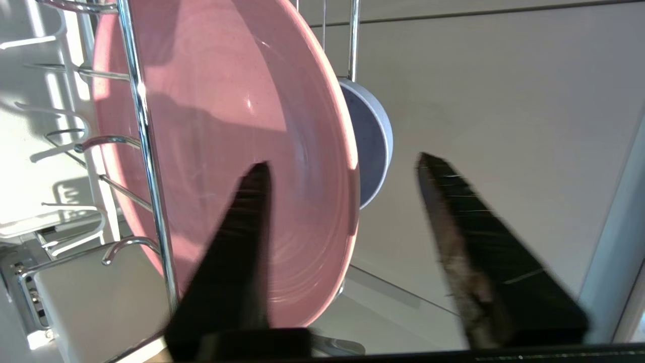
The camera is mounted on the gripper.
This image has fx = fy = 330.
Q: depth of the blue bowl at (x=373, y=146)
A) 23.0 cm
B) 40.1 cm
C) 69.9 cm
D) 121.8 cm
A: A) 23.0 cm
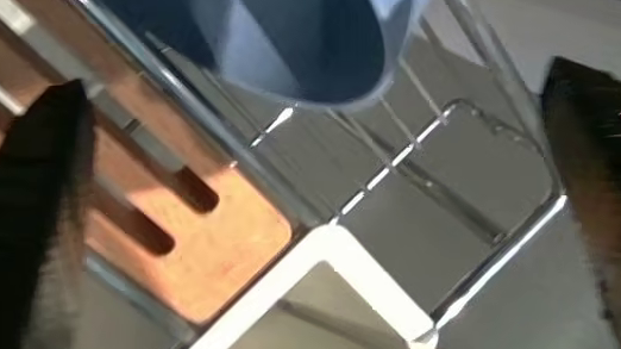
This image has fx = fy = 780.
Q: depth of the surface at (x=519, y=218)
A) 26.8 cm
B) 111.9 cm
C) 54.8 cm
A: A) 26.8 cm
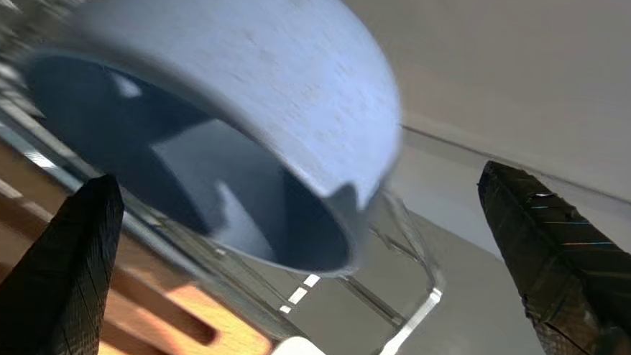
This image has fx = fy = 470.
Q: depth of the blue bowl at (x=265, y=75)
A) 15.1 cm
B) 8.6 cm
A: B) 8.6 cm
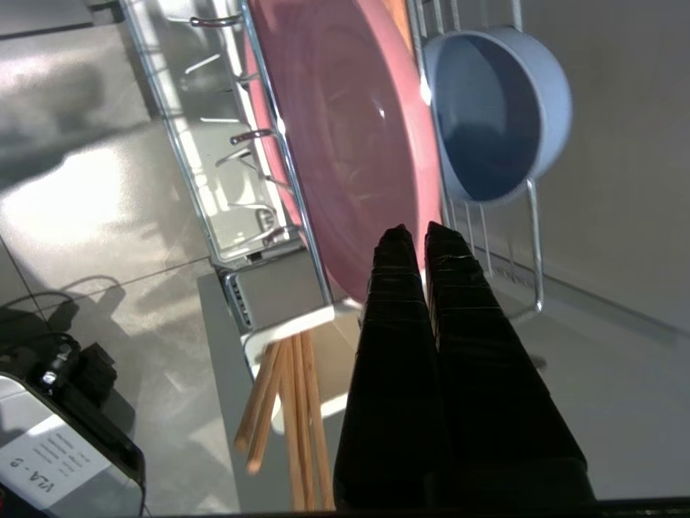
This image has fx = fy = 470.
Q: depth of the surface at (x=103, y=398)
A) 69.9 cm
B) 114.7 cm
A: A) 69.9 cm
